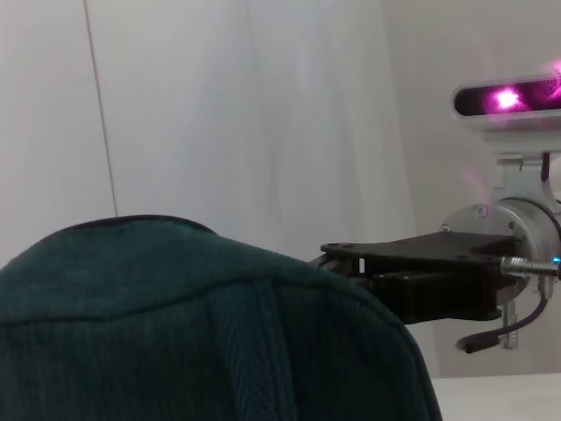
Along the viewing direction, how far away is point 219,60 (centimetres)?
About 90.3 centimetres
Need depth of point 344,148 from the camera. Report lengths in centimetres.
About 127.5 centimetres
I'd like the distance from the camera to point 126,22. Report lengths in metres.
About 0.737 metres
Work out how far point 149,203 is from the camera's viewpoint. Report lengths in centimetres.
About 73.3 centimetres
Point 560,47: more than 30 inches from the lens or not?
Yes
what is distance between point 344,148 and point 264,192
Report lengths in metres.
About 0.352 metres
